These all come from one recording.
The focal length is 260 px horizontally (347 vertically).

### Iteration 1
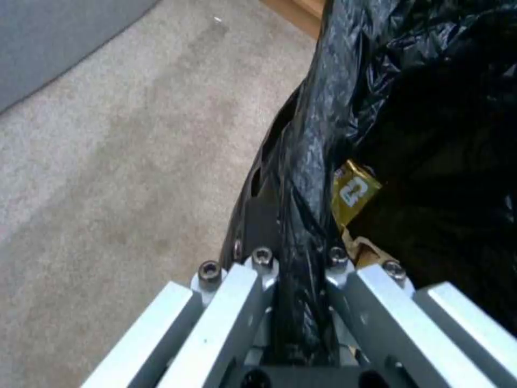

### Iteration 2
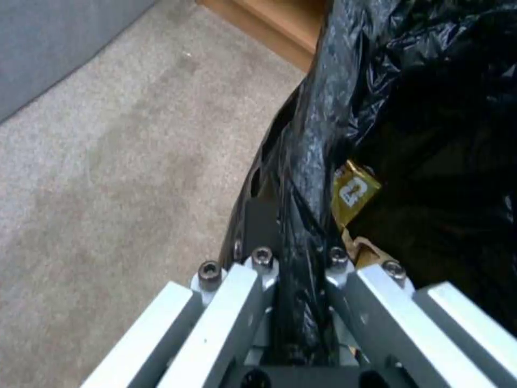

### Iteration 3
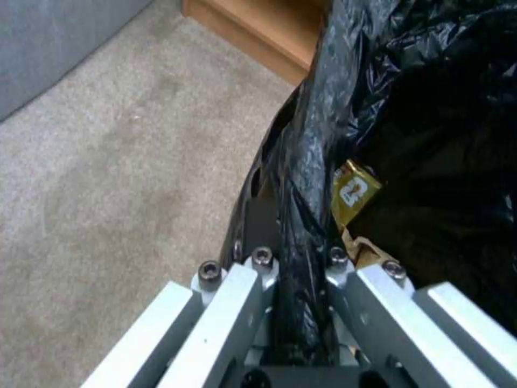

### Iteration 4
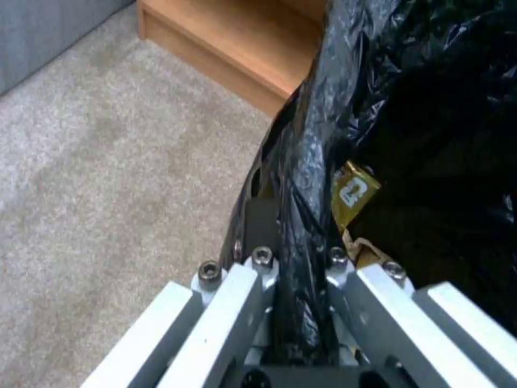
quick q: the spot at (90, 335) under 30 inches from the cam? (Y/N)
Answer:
Y
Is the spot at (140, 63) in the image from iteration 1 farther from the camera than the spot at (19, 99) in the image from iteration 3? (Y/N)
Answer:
Y
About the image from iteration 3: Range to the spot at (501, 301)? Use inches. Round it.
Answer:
8
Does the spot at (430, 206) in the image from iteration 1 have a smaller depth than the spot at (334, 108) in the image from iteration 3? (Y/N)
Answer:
N
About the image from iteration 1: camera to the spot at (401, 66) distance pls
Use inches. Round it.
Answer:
6
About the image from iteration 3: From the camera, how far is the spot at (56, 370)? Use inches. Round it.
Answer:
12
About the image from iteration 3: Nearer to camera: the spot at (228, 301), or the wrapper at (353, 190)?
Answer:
spot at (228, 301)
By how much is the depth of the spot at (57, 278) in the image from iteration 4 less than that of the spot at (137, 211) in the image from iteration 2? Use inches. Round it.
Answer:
4
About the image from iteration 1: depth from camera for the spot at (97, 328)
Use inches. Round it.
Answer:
14
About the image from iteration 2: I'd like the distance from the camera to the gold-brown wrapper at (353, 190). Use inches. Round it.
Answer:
10
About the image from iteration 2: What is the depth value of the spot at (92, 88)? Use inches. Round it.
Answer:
21
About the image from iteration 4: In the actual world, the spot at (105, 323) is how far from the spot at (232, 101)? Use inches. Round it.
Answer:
16
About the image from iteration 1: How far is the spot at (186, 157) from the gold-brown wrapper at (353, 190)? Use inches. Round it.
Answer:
14
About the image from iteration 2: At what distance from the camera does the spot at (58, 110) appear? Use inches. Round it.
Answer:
19
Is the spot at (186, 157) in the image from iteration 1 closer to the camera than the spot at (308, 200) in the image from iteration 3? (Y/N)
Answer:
N
